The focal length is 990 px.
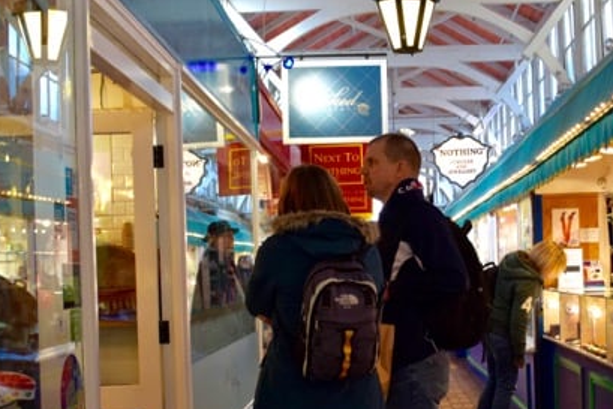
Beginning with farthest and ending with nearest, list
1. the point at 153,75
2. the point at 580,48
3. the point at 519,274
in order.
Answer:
1. the point at 580,48
2. the point at 519,274
3. the point at 153,75

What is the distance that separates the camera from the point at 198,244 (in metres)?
5.51

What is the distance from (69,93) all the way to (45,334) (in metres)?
0.79

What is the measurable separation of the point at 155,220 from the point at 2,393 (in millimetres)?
2194

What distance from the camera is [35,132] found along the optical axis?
9.98 ft

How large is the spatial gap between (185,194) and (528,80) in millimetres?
10263

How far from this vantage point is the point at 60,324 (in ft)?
10.5

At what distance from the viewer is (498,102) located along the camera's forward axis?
58.4 ft

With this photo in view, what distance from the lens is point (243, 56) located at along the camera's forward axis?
25.0 ft

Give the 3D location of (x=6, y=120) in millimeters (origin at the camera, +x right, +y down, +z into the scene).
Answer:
(-819, -230, 2860)

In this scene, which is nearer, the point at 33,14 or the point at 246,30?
the point at 33,14

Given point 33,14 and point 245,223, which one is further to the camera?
point 245,223

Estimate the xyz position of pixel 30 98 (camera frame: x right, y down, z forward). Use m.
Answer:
(-0.80, -0.31, 3.03)

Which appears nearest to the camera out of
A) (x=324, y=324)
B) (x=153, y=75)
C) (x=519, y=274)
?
(x=324, y=324)

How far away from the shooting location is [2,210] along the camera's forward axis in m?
2.81

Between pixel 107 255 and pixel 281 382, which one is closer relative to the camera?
pixel 281 382

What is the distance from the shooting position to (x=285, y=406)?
3.08m

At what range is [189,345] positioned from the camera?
196 inches

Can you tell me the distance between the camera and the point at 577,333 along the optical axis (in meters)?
6.55

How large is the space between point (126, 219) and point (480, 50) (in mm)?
9403

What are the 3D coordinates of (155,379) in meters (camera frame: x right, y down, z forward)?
(-0.70, 0.82, 4.71)

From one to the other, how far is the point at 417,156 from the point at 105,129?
6.07ft

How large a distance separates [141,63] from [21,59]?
156 cm
